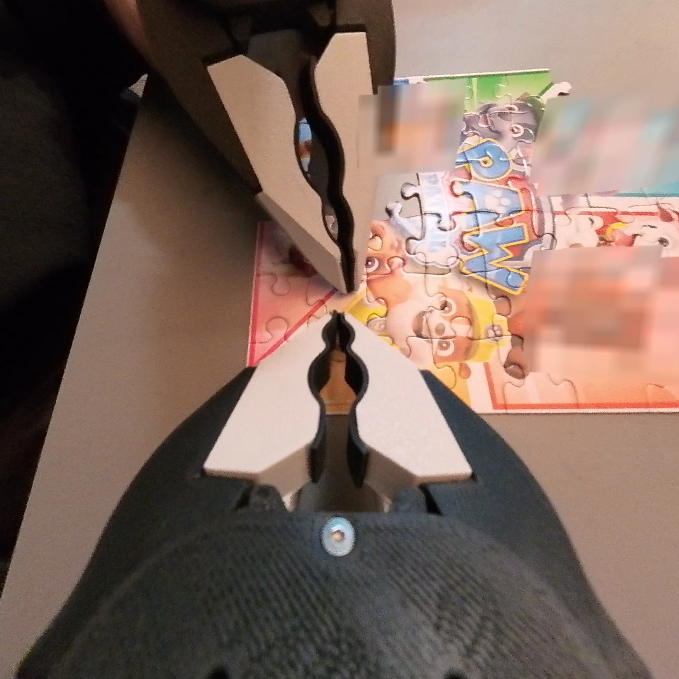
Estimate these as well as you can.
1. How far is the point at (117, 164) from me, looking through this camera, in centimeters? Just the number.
22.5
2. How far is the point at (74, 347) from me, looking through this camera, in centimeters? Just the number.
16.2
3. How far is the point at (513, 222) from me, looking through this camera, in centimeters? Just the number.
16.9
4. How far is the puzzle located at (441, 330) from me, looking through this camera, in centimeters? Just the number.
15.4
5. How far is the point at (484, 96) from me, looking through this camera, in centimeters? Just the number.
19.6
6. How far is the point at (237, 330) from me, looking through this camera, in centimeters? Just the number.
16.0
